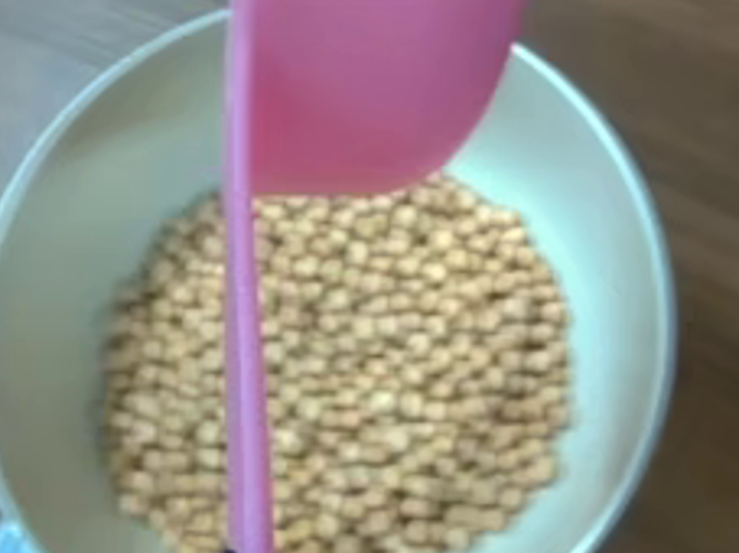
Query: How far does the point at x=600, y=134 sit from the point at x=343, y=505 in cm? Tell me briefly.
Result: Around 11.5 centimetres.
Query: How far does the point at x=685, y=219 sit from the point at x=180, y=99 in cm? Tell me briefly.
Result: Around 16.4 centimetres.
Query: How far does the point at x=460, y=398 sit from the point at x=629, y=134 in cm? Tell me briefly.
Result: Around 12.1 centimetres.
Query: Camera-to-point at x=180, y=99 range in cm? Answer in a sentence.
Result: I'd estimate 28.8 centimetres.
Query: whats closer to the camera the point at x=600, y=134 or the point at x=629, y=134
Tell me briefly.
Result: Should be the point at x=600, y=134.
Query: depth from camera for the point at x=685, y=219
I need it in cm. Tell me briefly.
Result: Roughly 34.2 centimetres from the viewpoint.
